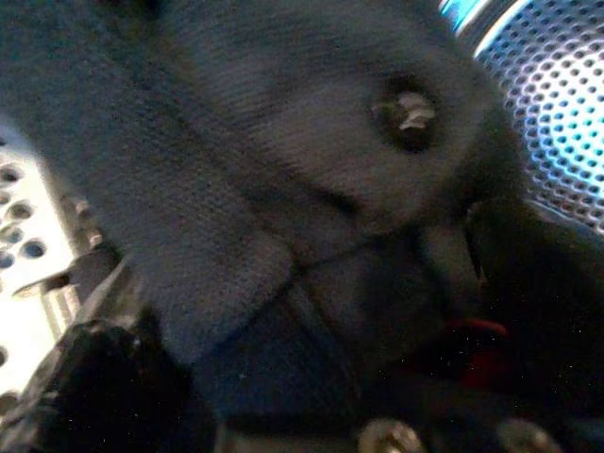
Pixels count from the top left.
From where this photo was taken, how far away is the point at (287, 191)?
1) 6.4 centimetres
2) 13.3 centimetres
1
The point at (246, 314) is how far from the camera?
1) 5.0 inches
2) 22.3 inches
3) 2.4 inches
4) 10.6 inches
3
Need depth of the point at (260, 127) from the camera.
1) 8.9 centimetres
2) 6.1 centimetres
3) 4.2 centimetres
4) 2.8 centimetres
2
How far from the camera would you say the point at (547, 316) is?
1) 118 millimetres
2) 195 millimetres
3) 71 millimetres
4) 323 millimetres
3
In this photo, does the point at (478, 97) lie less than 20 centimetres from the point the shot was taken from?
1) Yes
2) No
1
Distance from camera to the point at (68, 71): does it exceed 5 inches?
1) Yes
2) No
2
